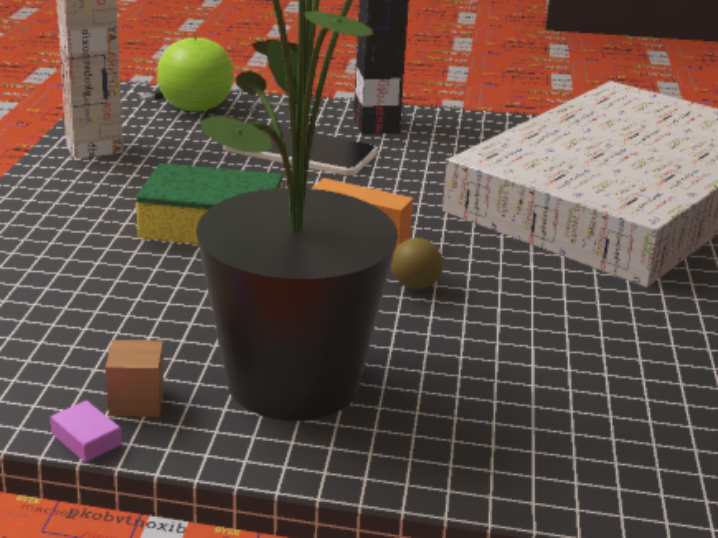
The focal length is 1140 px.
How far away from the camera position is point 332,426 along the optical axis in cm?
73.5

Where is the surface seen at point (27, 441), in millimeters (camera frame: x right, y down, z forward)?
(-206, 108, 701)

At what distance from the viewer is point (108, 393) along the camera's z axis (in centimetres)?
72.1

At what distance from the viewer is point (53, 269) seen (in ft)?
2.92

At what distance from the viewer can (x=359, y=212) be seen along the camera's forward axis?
748 millimetres

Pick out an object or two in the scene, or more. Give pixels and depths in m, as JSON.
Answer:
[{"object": "ball", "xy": [416, 263], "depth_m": 0.870}, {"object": "block", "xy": [86, 431], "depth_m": 0.690}, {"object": "box", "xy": [89, 55], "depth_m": 1.041}]

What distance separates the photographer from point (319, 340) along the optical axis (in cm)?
69.9

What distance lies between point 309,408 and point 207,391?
0.244 ft

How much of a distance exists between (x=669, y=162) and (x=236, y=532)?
3.308 ft

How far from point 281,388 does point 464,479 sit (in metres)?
0.12

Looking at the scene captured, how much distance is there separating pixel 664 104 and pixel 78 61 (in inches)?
22.24

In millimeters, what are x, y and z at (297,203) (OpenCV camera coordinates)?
(-38, -40, 709)

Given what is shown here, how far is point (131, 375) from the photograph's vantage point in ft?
2.35

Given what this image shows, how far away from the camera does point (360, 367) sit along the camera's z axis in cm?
74.5

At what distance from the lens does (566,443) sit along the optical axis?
736mm
